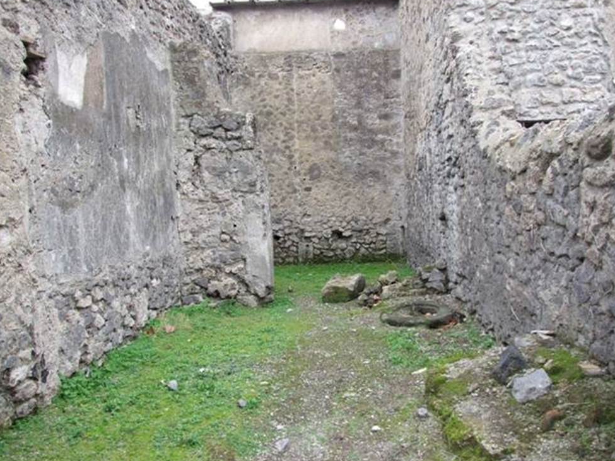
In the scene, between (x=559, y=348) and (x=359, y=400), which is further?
(x=359, y=400)

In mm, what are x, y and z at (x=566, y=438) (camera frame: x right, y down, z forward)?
(1020, 821, 2310)

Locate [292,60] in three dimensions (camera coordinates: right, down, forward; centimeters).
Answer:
(-30, -337, 1166)

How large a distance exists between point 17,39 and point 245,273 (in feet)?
12.5

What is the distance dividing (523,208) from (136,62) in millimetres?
3993

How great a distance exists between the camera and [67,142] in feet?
14.5

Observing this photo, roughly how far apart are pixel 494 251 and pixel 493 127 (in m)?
1.08

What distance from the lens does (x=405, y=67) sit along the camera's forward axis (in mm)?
10444

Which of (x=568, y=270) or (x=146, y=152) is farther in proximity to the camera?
(x=146, y=152)

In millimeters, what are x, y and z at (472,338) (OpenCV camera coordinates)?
(1400, 914, 4971)

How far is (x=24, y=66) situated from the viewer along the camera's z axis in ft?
12.7

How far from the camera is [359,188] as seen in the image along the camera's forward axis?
456 inches

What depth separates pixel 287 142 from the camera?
1169 cm

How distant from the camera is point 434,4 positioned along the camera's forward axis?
22.9 ft

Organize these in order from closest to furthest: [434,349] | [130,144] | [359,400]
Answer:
[359,400], [434,349], [130,144]

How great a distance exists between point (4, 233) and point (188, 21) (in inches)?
187

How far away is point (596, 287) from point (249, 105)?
9580 millimetres

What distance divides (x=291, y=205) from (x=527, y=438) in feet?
31.0

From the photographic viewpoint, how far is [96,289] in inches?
189

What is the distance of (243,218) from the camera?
6983mm

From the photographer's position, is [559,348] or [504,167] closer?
[559,348]

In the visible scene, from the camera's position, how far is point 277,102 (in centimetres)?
1169

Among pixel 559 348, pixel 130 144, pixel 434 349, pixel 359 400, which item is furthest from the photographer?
pixel 130 144
